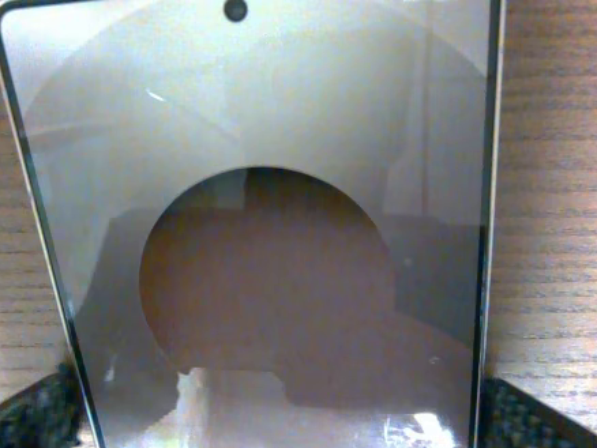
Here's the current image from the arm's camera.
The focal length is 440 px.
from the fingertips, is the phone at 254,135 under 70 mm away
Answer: Yes.
